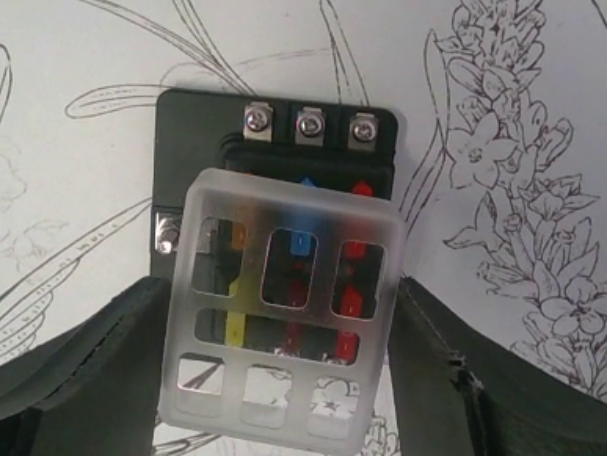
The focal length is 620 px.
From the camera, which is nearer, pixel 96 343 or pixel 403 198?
pixel 96 343

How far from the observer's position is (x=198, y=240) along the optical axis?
14.9 centimetres

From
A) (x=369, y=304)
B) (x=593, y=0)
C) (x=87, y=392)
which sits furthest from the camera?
(x=593, y=0)

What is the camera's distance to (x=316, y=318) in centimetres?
14.8

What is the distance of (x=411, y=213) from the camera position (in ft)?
0.63

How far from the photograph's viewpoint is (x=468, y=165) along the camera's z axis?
0.19m

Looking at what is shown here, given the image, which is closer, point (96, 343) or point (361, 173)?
point (96, 343)

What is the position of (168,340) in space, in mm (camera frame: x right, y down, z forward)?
(-33, 27, 149)

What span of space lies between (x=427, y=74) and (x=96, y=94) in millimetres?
98

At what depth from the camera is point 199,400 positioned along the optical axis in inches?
5.86

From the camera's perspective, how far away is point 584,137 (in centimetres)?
18.4

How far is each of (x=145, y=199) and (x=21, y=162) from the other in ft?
0.13

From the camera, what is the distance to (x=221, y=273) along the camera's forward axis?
0.15m

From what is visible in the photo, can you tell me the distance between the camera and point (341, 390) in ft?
0.50

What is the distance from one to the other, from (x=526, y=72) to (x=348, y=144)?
0.06 metres

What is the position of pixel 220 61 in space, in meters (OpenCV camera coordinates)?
(-0.024, -0.049, 0.179)

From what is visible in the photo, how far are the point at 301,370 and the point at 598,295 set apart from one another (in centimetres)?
10.6

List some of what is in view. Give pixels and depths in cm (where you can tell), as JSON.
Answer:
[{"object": "fuse box", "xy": [276, 129], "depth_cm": 18.1}, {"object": "frosted clear cover", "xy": [284, 389]}]
